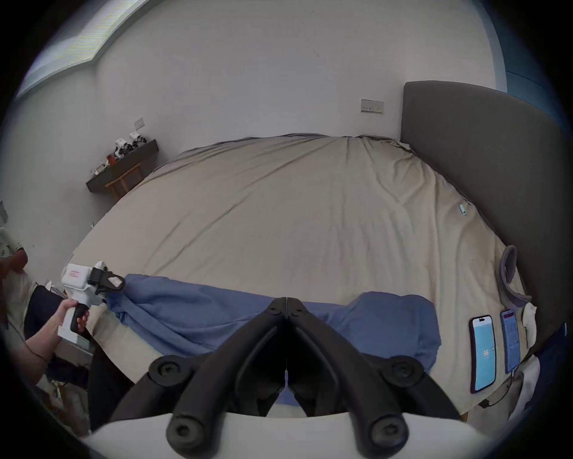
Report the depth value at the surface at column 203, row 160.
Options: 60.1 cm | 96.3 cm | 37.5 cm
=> 96.3 cm
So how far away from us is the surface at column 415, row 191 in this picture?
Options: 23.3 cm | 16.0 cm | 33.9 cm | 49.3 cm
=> 49.3 cm
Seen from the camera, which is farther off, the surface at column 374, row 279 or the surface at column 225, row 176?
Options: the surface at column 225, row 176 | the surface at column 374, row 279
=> the surface at column 225, row 176
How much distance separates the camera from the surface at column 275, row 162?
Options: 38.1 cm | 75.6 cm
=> 75.6 cm
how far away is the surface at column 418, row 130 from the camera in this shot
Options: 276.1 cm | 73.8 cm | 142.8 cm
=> 73.8 cm
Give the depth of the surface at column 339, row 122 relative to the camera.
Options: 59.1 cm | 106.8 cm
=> 106.8 cm
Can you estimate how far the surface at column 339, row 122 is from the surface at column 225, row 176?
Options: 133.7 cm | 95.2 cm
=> 95.2 cm
